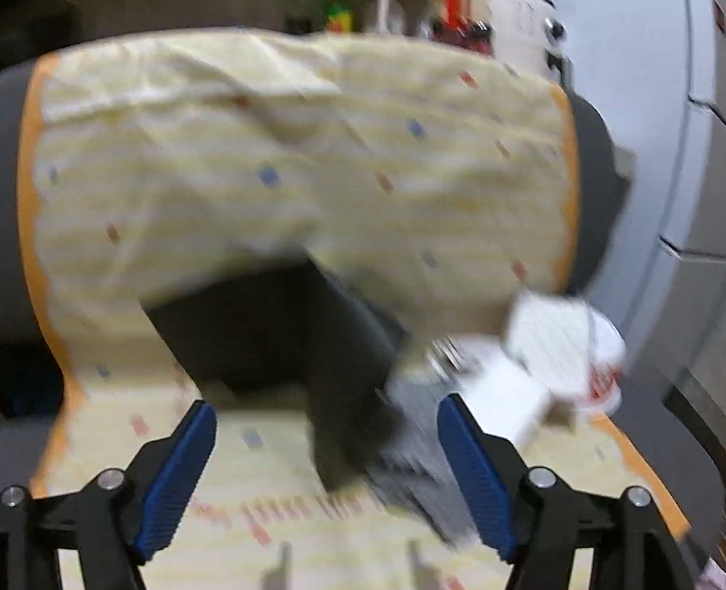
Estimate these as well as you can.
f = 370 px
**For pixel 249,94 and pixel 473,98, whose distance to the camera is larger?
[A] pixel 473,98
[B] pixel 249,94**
A

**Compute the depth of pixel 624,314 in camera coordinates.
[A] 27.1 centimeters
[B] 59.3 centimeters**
B

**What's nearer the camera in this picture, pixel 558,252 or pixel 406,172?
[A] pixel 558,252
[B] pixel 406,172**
B

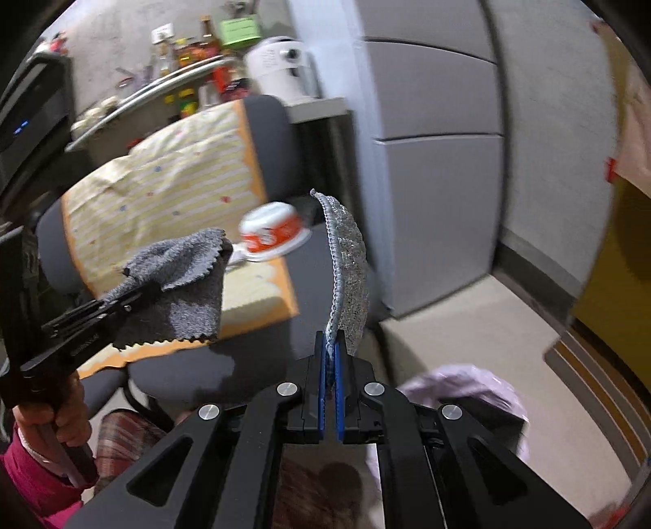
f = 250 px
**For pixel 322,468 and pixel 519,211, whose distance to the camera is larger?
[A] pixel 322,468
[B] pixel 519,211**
B

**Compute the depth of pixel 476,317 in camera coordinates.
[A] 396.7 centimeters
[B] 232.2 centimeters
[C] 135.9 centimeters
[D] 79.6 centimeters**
D

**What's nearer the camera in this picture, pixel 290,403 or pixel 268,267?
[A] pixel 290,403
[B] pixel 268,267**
A

